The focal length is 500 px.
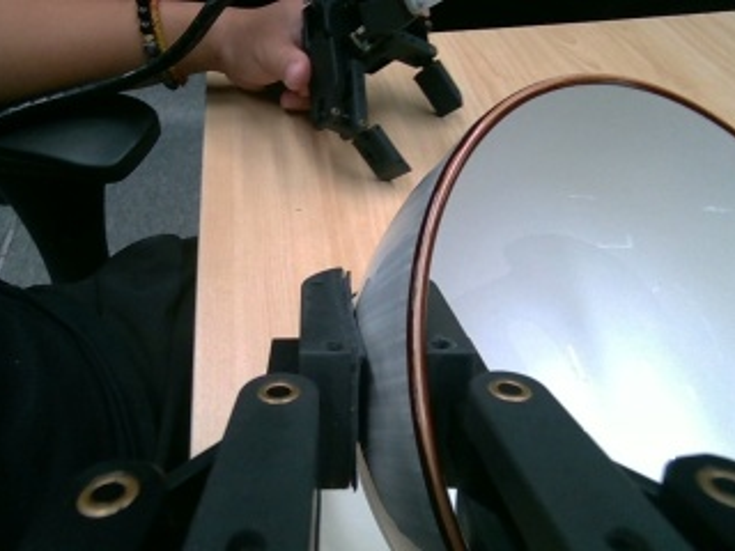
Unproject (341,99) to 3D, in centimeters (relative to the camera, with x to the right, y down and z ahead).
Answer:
(-1.7, -11.2, 31.9)

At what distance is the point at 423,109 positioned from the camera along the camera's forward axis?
42.2 cm

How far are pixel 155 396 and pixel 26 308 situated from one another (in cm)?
10.5

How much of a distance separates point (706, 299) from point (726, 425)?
0.110 feet

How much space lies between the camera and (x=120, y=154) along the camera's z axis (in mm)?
353

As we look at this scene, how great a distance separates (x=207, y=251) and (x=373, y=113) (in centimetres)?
19.0

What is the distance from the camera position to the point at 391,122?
407 millimetres

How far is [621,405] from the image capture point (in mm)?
155

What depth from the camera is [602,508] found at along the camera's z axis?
50mm

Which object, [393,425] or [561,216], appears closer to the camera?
[393,425]

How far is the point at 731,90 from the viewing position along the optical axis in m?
0.454

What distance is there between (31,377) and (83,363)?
0.032 meters

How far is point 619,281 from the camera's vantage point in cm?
15.2

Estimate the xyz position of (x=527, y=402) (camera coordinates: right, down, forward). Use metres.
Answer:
(0.021, 0.017, 0.067)

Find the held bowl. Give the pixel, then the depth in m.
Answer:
(619, 285), 0.152 m

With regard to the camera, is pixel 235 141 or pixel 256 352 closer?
pixel 256 352

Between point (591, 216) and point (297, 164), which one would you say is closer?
point (591, 216)

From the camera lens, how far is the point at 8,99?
1.148ft
